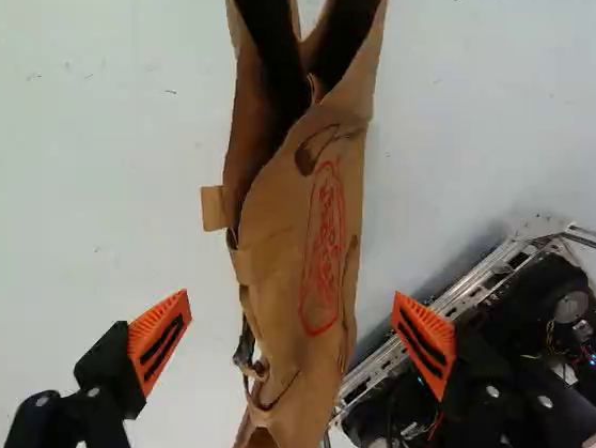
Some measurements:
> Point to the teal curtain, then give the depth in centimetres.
not in this picture
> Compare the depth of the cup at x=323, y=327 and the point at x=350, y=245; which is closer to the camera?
not in the image
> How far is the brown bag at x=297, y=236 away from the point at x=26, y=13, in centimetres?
roughly 49.3 centimeters
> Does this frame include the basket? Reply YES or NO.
NO
